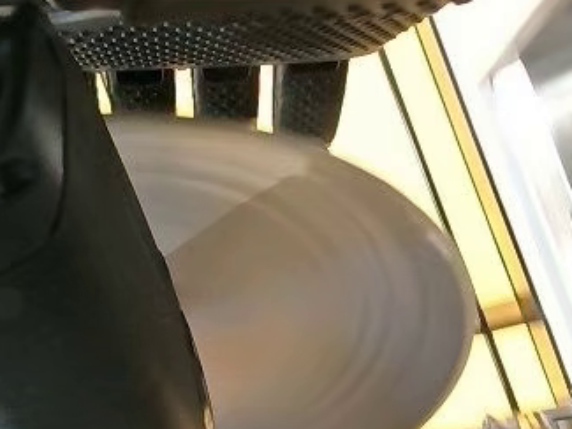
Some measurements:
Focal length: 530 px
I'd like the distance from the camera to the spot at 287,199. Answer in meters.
0.114 m.

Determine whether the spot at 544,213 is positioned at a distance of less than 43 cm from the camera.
No.

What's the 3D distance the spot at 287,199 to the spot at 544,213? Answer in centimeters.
51.7 cm.

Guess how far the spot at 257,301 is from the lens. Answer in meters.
0.128 m.

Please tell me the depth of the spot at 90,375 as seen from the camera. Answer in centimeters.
6.0 cm.

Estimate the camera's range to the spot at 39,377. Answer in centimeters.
5.7 cm.

